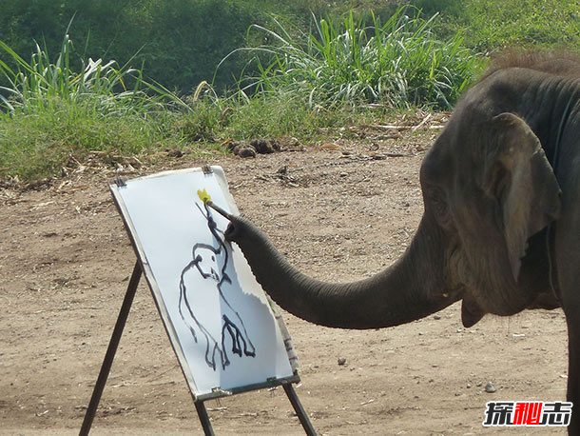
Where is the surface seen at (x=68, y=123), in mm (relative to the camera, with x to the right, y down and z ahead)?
(-1873, -802, 21676)

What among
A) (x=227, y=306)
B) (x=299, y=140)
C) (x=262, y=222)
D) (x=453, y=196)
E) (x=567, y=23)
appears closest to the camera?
(x=453, y=196)

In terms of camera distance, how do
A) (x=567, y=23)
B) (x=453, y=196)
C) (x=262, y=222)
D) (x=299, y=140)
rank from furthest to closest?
(x=567, y=23) → (x=299, y=140) → (x=262, y=222) → (x=453, y=196)

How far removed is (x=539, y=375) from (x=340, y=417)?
1.20 m

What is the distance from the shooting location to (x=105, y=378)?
10505mm

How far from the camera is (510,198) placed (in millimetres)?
8003

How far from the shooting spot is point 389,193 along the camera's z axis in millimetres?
19197

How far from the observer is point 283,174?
792 inches

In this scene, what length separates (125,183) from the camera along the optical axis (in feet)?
34.7

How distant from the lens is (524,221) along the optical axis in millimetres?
7832

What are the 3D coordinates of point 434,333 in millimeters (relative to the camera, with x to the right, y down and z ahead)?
(814, 653, 14456)

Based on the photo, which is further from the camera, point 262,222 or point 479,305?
point 262,222

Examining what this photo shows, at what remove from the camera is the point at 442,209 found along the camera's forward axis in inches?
351

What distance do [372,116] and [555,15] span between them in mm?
10903

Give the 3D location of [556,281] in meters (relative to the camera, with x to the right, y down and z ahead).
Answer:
(0.86, 0.20, 8.23)

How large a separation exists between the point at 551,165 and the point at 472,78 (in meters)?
16.6

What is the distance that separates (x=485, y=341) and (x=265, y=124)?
877cm

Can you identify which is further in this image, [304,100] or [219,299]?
[304,100]

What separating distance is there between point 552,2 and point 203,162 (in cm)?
1423

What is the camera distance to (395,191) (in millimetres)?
19244

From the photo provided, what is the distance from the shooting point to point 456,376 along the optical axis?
13.3 meters

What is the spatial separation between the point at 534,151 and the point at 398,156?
13.1m

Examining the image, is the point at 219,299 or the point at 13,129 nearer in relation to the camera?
the point at 219,299
